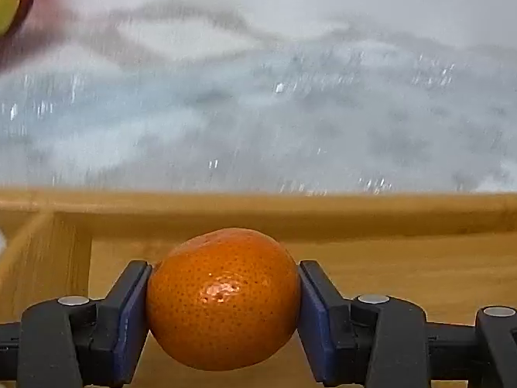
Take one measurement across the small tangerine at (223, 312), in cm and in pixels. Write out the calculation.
True size ≈ 3.4 cm
Opposite edges: (223, 228), (223, 372)
Size in pixels = 372 − 228 = 144 px
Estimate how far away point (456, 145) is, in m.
0.336
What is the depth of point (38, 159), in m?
0.274
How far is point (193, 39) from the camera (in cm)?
44.5
